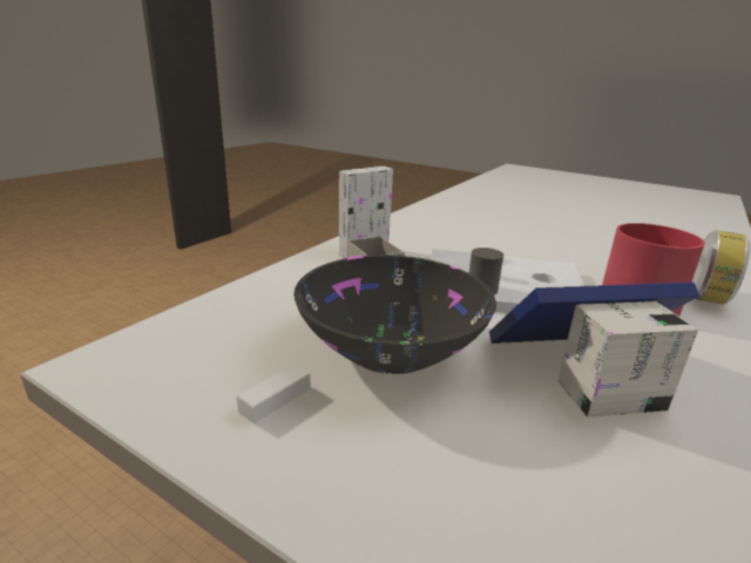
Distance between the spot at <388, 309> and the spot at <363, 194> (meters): 0.20 meters
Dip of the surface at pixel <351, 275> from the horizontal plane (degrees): 60 deg
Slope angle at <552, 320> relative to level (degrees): 49 deg
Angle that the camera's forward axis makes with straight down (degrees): 66 deg
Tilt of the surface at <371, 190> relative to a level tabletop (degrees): 90 deg
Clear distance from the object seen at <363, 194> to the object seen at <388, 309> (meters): 0.13 meters
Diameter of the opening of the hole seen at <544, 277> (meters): 0.03 meters
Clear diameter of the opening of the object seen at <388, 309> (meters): 0.17 meters
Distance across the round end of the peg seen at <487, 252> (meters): 0.04 meters
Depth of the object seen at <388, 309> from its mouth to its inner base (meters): 0.06 meters
